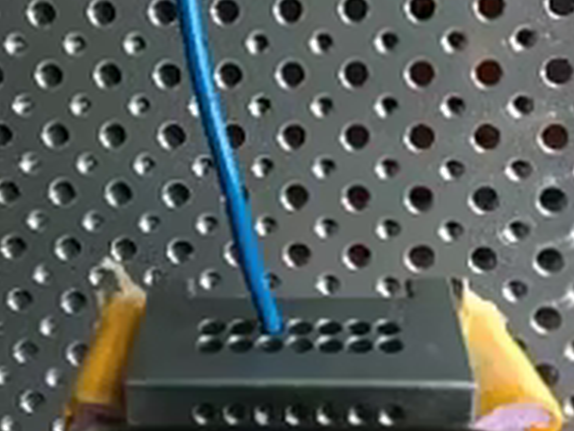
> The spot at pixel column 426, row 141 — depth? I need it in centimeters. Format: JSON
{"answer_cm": 29.4}
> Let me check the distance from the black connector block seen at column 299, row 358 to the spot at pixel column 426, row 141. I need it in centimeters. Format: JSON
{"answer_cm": 19.6}
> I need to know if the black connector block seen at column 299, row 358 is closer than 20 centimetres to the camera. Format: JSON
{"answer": true}
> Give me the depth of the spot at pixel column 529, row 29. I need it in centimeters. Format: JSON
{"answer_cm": 27.8}
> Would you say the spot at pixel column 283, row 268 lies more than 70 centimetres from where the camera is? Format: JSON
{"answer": false}
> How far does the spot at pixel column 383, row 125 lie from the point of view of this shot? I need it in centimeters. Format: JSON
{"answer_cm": 29.1}
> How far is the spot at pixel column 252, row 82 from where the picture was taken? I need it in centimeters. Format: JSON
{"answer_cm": 29.3}
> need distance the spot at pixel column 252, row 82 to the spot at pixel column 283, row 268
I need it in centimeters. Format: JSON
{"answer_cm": 6.3}
